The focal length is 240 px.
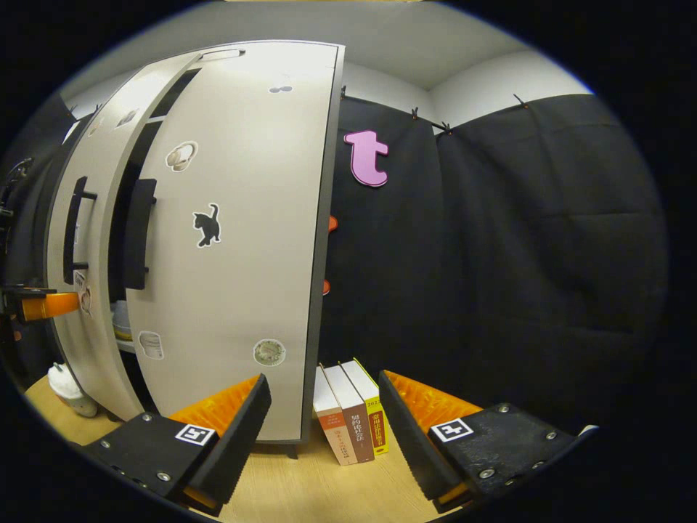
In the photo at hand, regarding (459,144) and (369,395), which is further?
(459,144)

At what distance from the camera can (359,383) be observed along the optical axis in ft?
1.416

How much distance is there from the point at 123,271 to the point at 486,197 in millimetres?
1250

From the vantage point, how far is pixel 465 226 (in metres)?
1.024

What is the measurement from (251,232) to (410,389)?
296 millimetres

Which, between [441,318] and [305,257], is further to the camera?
[441,318]

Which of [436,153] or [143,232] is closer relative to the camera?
[143,232]

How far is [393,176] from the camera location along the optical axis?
1034 millimetres

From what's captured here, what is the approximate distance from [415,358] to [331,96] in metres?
1.168

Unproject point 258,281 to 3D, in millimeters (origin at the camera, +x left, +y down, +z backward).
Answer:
(131, 33, -318)

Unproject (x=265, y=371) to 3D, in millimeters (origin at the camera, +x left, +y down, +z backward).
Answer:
(131, 205, -322)

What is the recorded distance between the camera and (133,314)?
0.234 metres

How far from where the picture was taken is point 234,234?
30.2 cm

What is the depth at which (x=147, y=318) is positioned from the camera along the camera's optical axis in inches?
9.68

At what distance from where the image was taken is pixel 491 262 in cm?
86.0

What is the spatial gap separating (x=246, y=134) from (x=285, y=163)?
9.4 cm

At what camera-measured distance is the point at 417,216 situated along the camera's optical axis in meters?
1.050

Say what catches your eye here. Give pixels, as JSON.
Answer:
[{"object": "counter", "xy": [290, 487]}, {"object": "shoe", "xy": [122, 319]}]
